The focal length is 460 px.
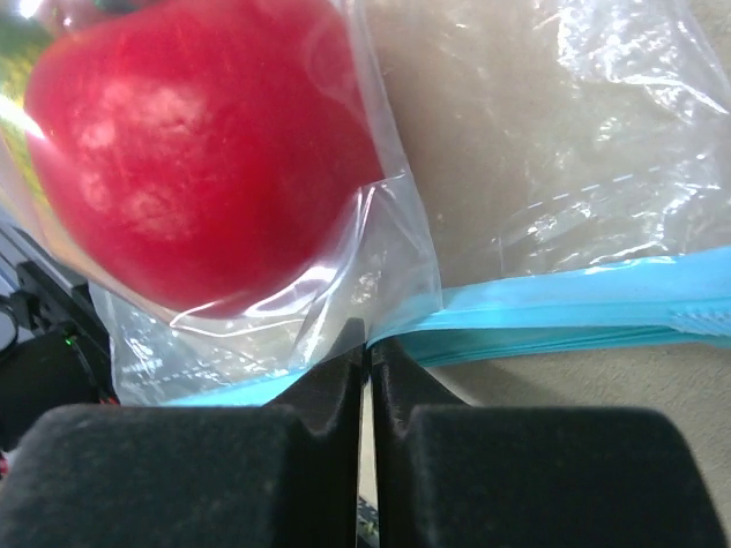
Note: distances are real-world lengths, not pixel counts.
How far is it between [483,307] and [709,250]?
0.161 feet

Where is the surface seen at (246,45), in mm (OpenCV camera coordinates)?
(-23, -44, 88)

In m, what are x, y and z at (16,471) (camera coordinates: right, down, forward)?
(-0.025, 0.014, 0.032)

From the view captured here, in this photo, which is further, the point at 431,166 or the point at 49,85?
the point at 431,166

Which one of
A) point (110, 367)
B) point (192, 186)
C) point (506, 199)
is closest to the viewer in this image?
point (192, 186)

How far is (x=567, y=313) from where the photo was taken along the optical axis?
104 millimetres

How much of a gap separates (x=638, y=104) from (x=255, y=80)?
0.08 m

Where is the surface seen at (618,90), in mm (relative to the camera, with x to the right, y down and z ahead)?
(53, -38, 93)

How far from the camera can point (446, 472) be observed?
0.03 m

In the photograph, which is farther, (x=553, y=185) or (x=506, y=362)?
(x=506, y=362)

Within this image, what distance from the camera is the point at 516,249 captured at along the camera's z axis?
0.12 m

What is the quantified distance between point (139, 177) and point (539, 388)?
0.11 meters

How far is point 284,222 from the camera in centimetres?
9.9

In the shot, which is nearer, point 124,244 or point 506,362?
point 124,244

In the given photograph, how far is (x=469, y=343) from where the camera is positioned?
5.08 inches

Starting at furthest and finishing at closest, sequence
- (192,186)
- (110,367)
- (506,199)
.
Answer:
1. (110,367)
2. (506,199)
3. (192,186)

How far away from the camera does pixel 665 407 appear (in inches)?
4.25

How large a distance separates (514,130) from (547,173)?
13mm

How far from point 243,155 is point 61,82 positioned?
0.129 ft

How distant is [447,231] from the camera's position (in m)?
0.13

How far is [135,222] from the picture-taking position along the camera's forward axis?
93 millimetres

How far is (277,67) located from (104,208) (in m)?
0.05

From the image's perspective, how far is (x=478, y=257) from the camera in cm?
12.5
